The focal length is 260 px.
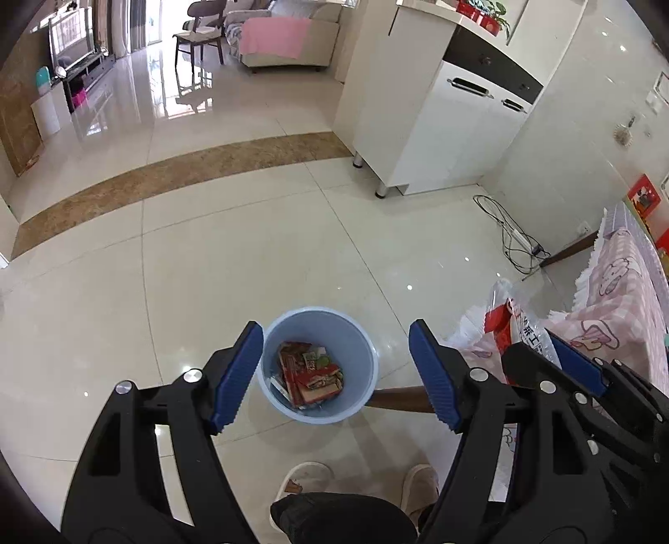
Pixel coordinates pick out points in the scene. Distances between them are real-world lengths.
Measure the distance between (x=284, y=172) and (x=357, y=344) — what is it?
0.859 metres

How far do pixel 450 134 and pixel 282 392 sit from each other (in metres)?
1.120

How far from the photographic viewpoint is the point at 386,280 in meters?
0.920

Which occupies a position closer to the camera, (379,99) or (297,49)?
(379,99)

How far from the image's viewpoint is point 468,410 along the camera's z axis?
0.061 m

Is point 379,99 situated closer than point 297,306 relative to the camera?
No

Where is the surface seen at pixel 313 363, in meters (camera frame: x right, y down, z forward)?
(-0.063, 0.285, 0.654)

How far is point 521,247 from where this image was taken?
1.256 meters

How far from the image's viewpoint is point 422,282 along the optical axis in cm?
95.3

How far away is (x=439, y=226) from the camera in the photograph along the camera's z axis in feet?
3.787

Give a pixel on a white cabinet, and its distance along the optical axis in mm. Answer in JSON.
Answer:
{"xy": [439, 117], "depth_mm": 821}

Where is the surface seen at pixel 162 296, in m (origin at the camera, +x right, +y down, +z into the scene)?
(-0.560, 0.125, 0.683)

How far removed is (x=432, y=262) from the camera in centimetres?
102.0

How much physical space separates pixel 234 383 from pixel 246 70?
2.691 metres

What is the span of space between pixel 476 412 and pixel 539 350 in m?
0.077

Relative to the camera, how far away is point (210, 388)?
6.8 cm

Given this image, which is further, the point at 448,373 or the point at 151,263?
the point at 151,263

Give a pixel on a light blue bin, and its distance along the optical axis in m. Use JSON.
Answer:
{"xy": [368, 356], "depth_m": 0.513}

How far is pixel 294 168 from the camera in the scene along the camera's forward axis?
114.0 centimetres
